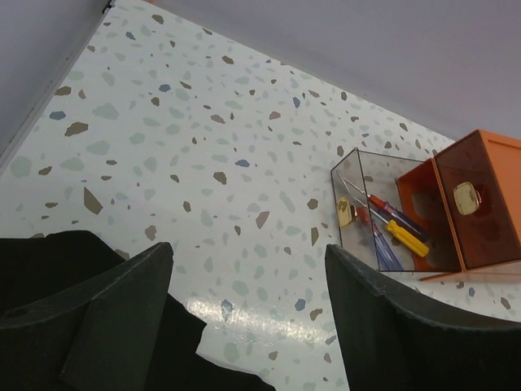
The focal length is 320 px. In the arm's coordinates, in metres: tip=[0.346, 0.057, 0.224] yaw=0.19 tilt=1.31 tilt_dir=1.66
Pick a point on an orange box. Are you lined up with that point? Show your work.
Orange box: at (488, 204)
Where the gripper would land if it went straight down: (187, 306)
Error right in the image ≈ 0.317 m
Error up in the image ≈ 0.110 m
Image right, in the arm's axes = (cos(yaw), sin(yaw)) = (cos(0.19), sin(0.19)) = (0.982, 0.189)
Image up, in the arm's axes = (-sin(yaw), cos(yaw)) = (-0.189, 0.982)
Move = error right × image right + error up × image up = 0.317 × (0.982, 0.189) + 0.110 × (-0.189, 0.982) = (0.291, 0.168) m
Target = tip + move = (0.346, 0.057) + (0.291, 0.168) = (0.637, 0.225) m
Length of the move = √(0.291² + 0.168²) = 0.336 m
Lined up (within 0.02 m)? 0.336 ≥ 0.02, so no
